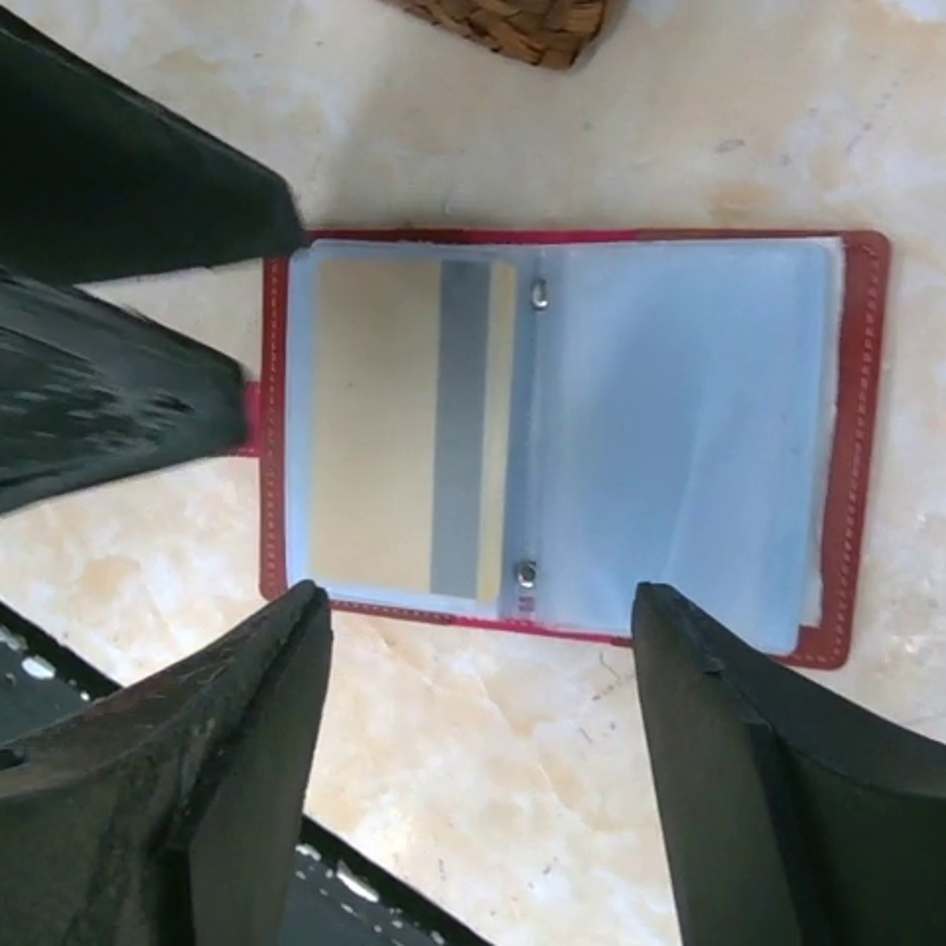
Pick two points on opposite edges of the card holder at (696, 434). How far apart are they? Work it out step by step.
Real size ≈ 10.5 cm
Opposite edges: (537, 634), (582, 230)
Size in pixels = sqrt((582 - 537)^2 + (634 - 230)^2) = 406 px
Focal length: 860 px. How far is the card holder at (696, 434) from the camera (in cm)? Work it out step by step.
Distance from the camera = focal length * real size / size in pixels = 860 * 10.5 / 406 = 22.2 cm
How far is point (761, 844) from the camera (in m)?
0.08
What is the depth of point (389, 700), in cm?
24.5
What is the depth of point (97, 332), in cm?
9.5
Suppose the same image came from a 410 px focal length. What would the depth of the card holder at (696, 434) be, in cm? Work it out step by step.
Distance from the camera = focal length * real size / size in pixels = 410 * 10.5 / 406 = 10.6 cm
